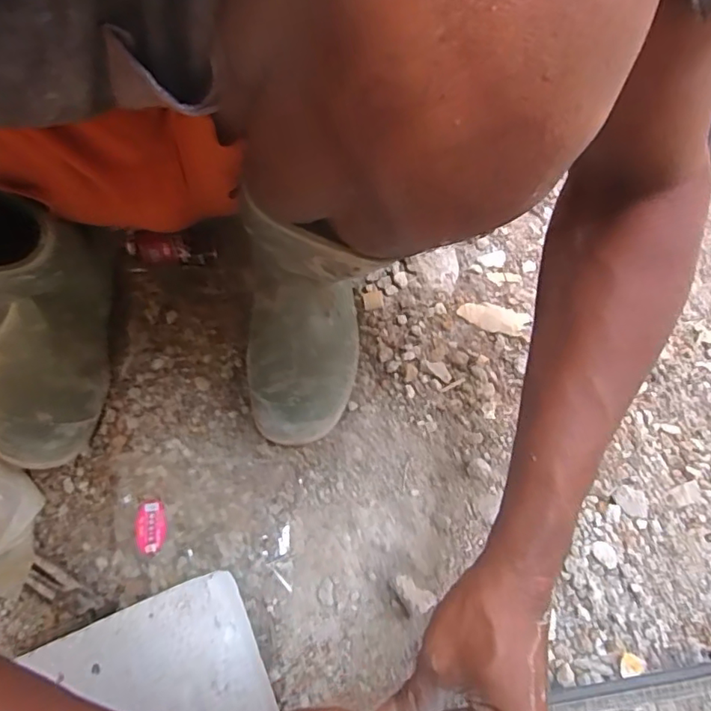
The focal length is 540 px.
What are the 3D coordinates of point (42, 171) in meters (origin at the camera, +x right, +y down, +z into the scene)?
(-0.185, -0.109, 0.320)

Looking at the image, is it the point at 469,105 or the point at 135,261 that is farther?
the point at 135,261

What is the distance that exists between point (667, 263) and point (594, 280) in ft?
0.12

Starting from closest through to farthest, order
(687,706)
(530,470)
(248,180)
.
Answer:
1. (248,180)
2. (530,470)
3. (687,706)

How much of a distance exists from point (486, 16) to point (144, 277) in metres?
0.52

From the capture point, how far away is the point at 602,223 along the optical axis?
0.965 ft

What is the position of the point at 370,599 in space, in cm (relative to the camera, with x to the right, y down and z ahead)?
(1.4, 21.7, 48.3)

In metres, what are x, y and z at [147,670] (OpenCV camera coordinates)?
(-0.150, 0.227, 0.390)

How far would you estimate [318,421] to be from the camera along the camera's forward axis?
1.634 ft

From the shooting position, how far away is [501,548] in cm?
31.1

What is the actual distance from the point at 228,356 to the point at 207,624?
0.26m

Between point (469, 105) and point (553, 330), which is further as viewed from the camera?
point (553, 330)

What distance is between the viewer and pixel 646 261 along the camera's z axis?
0.922ft

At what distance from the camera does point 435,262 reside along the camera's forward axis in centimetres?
56.7

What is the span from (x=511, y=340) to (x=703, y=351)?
197 mm

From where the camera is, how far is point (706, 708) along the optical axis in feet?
1.41

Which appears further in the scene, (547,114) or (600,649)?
(600,649)

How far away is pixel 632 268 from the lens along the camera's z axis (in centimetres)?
28.2

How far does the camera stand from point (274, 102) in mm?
188

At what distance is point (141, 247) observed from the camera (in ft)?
1.88

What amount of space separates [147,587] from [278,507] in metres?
0.13

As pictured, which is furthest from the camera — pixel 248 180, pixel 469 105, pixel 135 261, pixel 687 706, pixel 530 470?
pixel 135 261

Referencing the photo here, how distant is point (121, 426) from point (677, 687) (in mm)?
491
